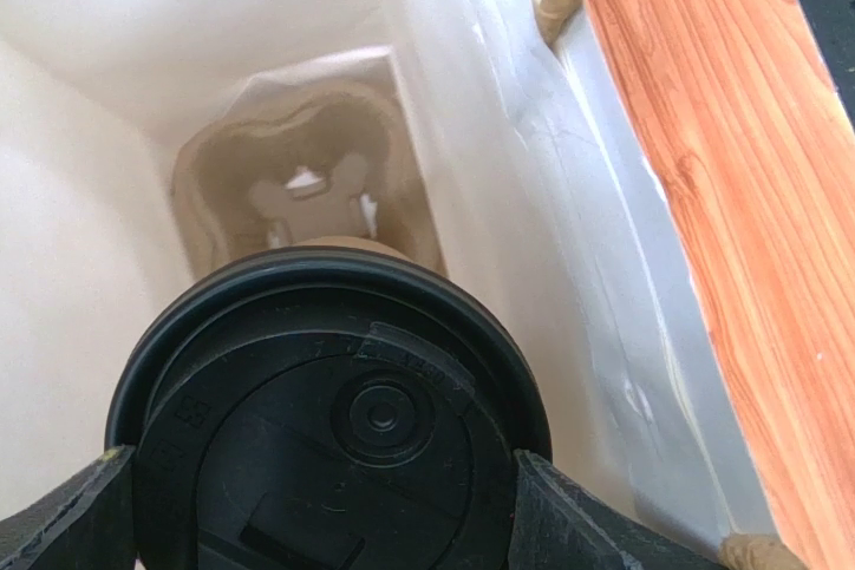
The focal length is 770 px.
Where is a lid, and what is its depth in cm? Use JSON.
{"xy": [328, 412], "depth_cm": 13.5}
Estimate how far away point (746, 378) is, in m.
0.322
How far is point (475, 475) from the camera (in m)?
0.138
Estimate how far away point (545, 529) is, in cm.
12.3
